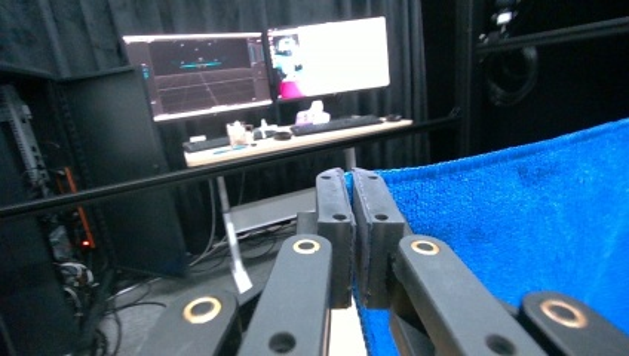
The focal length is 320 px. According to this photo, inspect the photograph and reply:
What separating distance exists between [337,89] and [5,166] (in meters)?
1.363

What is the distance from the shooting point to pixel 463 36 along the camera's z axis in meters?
1.291

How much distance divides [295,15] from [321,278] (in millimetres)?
2147

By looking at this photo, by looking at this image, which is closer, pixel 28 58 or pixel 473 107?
pixel 473 107

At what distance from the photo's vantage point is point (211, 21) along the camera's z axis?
1794mm

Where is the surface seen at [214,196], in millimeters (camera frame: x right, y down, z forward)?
(-594, 108, 1905)

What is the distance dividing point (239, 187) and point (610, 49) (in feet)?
5.686

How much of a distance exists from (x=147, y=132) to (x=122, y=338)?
0.890 meters

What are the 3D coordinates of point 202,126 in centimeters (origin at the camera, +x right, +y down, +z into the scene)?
(-61.3, -28.2, 175.6)

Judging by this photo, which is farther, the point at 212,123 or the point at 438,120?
the point at 212,123

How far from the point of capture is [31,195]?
1.467 m

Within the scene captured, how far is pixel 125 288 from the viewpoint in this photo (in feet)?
5.634

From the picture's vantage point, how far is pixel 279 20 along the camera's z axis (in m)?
1.925

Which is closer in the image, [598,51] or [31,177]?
[598,51]

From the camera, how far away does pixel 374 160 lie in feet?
7.751

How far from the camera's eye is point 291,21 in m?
1.950

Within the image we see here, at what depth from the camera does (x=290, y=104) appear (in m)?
1.947
